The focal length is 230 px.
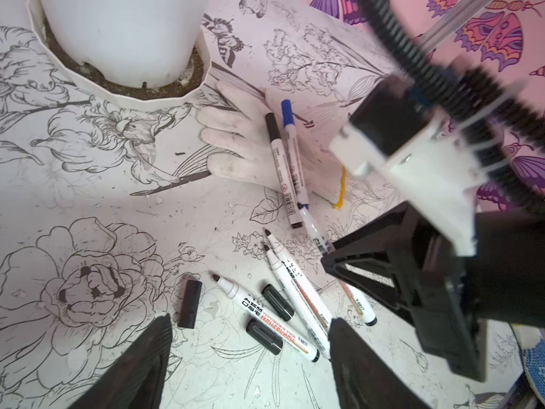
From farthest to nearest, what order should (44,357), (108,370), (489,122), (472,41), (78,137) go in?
(472,41), (78,137), (44,357), (489,122), (108,370)

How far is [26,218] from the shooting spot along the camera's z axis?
0.497 ft

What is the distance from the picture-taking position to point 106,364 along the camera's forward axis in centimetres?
15.4

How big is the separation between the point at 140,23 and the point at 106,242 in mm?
162

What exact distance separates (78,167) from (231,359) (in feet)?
0.66

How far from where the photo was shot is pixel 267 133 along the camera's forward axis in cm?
29.7

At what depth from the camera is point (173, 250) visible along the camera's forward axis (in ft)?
0.65

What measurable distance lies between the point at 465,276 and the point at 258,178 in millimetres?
190

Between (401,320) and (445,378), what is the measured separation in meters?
0.10

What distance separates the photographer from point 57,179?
168mm

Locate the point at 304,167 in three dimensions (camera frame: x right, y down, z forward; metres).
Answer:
(0.040, -0.046, 0.306)

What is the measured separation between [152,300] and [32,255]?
0.09 metres

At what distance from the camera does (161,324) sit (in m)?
0.08

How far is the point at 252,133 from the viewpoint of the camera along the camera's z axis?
0.920 feet

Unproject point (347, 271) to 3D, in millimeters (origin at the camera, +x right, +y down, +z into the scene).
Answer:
(63, 54, 206)

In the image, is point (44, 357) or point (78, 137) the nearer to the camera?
point (44, 357)

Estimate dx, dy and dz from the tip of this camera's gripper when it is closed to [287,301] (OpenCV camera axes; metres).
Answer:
(0.023, 0.043, 0.139)

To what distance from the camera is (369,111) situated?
0.424 feet

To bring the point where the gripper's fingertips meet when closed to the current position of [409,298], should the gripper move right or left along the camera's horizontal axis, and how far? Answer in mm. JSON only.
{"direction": "right", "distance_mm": 83}

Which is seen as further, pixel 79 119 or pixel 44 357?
pixel 79 119

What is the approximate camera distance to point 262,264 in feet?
0.79

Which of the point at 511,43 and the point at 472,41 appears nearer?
the point at 511,43

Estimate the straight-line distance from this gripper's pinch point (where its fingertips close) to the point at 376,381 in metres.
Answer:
0.05

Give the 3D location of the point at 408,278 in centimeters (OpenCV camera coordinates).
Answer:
(7.6, 3.9, 13.7)

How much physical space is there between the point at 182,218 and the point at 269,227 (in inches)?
3.77

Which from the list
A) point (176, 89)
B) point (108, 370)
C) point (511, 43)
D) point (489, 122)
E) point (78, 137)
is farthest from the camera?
point (511, 43)

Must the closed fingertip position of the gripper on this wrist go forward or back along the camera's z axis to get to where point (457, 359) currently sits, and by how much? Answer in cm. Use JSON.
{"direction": "forward", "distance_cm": 3.4}
